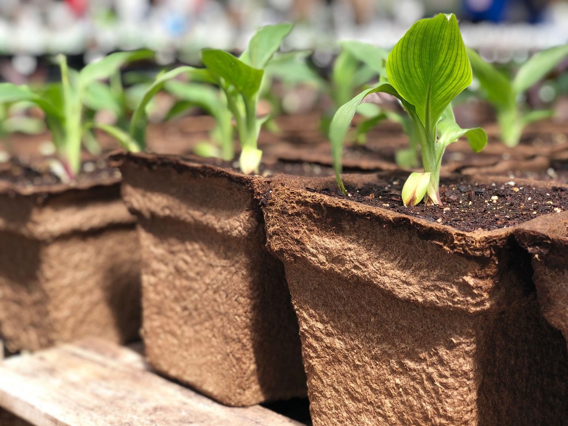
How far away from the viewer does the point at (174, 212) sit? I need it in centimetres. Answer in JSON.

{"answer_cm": 45.8}

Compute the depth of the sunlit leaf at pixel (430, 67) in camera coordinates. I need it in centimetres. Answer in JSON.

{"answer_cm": 37.0}

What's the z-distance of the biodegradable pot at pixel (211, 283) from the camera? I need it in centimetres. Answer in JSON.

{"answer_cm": 44.8}

